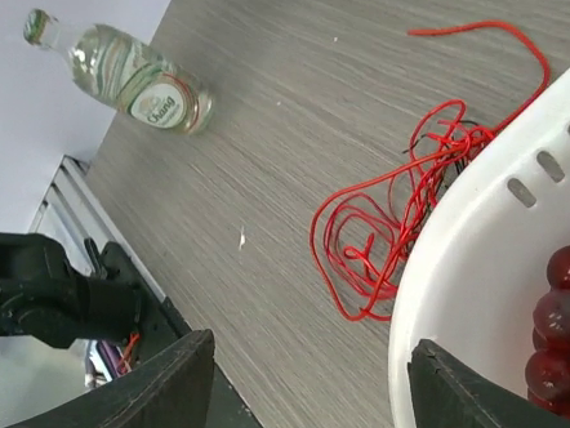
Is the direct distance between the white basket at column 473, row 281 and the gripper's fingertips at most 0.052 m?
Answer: No.
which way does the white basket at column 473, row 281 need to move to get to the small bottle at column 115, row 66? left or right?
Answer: Left.
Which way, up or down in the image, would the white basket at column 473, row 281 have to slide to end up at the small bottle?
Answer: Up.
